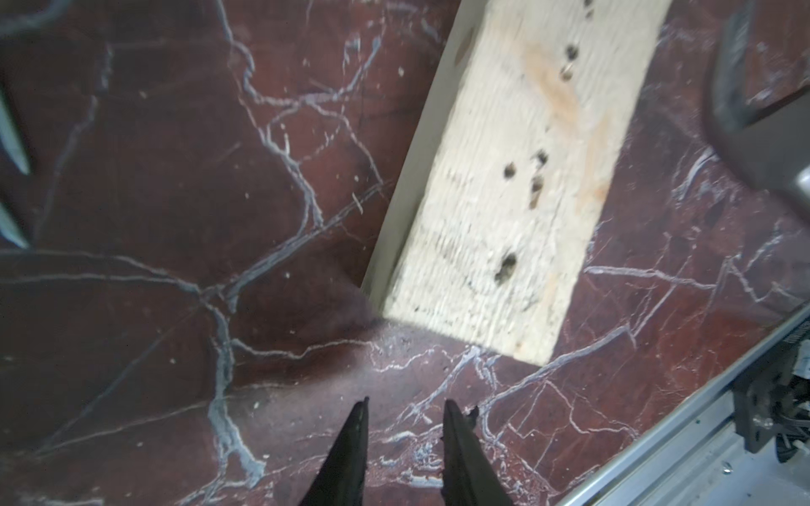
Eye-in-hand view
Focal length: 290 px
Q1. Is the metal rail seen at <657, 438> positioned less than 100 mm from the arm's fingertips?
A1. no

